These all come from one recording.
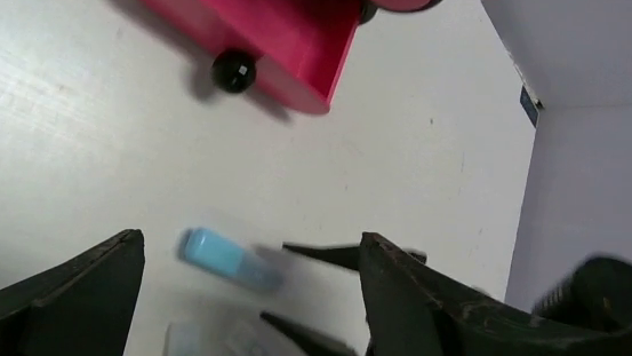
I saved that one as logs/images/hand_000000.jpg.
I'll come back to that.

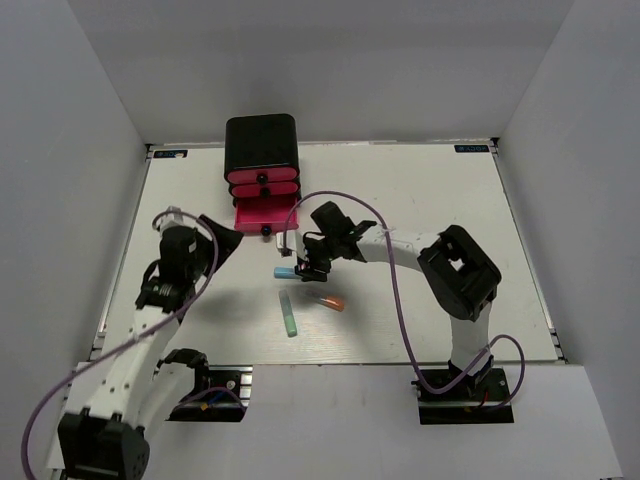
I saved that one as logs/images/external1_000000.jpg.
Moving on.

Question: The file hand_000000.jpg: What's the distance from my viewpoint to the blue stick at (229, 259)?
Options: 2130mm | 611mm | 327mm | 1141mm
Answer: 327mm

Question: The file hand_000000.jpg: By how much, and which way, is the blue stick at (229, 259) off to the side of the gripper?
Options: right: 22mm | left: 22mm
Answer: left: 22mm

